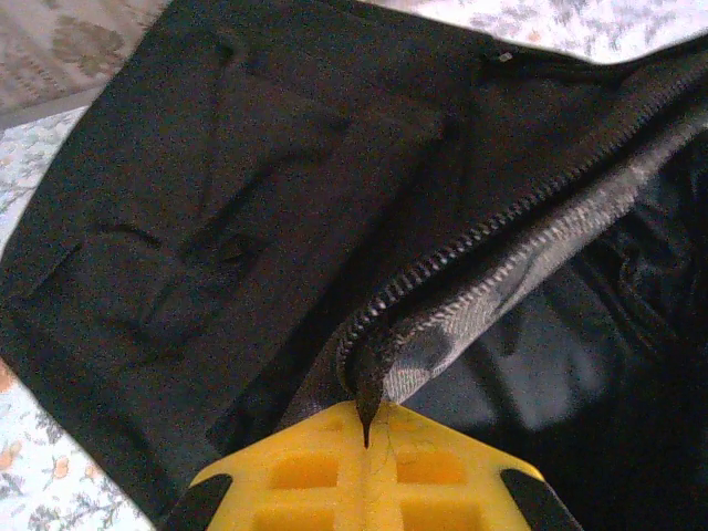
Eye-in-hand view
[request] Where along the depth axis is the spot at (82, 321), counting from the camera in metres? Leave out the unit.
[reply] 0.242
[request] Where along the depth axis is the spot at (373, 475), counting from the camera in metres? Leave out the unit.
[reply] 0.064
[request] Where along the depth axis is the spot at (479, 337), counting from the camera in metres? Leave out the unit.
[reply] 0.253
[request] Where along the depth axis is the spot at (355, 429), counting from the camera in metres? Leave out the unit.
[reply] 0.078
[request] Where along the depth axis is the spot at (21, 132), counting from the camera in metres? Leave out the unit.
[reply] 0.427
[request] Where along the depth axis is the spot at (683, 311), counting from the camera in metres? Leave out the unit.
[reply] 0.228
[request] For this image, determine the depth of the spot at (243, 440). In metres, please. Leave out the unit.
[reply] 0.211
